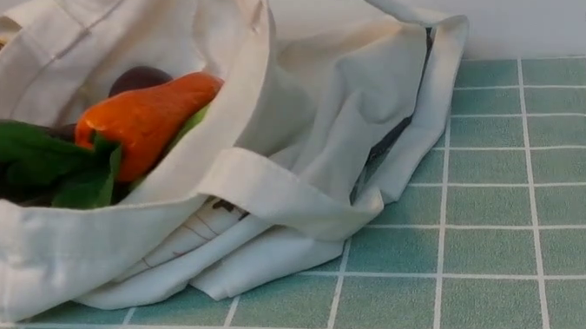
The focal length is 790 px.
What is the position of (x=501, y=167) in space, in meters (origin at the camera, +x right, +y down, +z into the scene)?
(0.118, 0.002, 0.440)

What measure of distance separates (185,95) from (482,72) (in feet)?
0.702

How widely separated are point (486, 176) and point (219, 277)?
163 millimetres

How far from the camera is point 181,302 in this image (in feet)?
1.235

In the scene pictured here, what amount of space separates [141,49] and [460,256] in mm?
233

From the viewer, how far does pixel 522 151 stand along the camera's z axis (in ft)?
1.485

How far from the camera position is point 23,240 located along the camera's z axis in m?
0.346

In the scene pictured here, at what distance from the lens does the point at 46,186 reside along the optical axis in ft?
1.286

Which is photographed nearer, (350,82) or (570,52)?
(350,82)

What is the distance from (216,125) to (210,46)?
11.4 centimetres

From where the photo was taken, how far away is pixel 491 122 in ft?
1.585

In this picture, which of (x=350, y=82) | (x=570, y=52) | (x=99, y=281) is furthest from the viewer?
(x=570, y=52)

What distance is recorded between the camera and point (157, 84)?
464 mm

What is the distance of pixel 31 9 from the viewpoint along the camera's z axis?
0.467m

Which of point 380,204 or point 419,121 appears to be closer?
point 380,204

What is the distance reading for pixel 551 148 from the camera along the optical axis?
17.76 inches

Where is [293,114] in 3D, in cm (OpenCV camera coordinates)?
(0.1, -2.7, 42.1)

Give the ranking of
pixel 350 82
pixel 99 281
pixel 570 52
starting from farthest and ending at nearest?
1. pixel 570 52
2. pixel 350 82
3. pixel 99 281

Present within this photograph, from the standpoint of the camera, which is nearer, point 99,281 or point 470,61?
point 99,281

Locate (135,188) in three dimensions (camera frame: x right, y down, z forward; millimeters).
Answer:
(-77, 12, 394)

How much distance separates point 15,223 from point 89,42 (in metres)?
0.160

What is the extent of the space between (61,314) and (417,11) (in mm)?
269

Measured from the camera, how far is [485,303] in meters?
0.350
